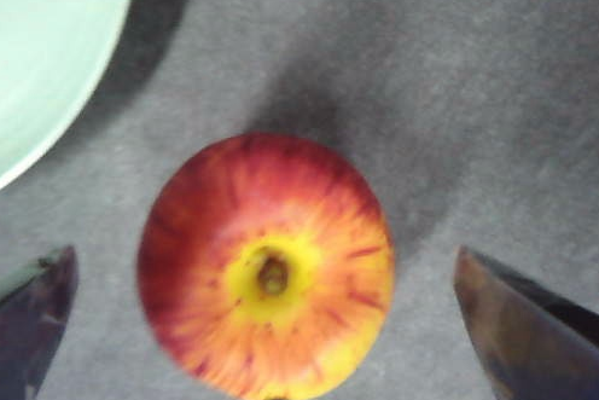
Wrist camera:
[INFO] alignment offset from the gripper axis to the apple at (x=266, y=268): 0.001 m to the left, 0.003 m down
